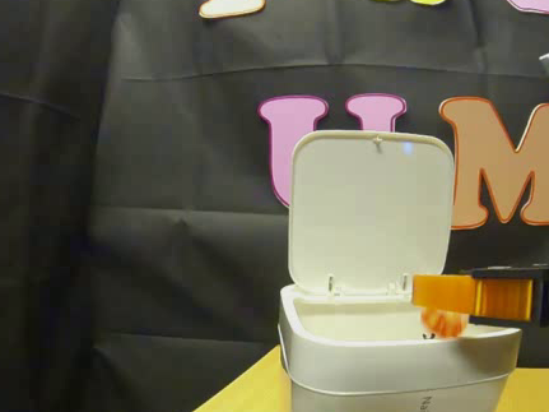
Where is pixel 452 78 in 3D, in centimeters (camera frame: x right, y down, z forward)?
(39.4, -31.6, 77.6)

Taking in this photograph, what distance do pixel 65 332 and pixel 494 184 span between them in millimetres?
1031

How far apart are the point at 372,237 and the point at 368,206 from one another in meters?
0.041

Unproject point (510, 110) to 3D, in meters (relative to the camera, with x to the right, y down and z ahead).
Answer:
(0.514, -0.240, 0.741)

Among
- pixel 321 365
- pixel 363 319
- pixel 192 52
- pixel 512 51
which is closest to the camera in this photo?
pixel 321 365

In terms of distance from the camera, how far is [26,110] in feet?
2.143

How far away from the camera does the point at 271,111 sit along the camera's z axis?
0.879 metres

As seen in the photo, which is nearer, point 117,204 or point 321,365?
point 321,365

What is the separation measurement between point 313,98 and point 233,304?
57.2 centimetres

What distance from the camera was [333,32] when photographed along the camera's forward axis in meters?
0.841

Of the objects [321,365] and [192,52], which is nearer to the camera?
[321,365]

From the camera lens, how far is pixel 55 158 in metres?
0.759

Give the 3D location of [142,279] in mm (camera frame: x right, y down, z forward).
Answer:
(-328, 208, 946)

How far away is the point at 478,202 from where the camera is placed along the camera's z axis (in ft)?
2.560

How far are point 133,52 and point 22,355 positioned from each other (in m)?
0.871

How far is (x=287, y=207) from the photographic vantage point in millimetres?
901

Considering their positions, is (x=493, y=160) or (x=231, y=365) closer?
(x=493, y=160)

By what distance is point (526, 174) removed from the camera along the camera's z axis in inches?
29.13

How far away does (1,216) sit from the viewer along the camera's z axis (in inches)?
24.03

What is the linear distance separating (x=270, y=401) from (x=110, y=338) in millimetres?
521

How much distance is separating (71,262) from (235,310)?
1.357 ft

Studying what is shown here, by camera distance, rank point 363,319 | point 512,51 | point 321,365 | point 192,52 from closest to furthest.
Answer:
point 321,365
point 363,319
point 512,51
point 192,52

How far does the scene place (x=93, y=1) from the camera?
2.681 feet
